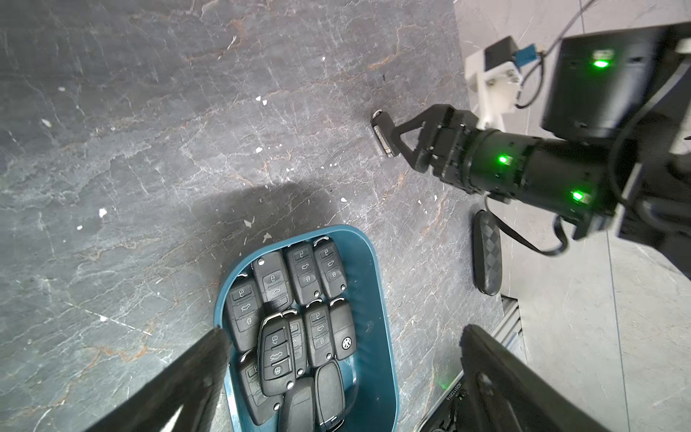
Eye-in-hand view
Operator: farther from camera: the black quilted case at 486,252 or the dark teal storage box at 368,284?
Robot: black quilted case
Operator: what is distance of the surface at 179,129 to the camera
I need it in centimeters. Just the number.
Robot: 22.3
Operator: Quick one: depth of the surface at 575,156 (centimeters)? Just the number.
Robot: 18.2
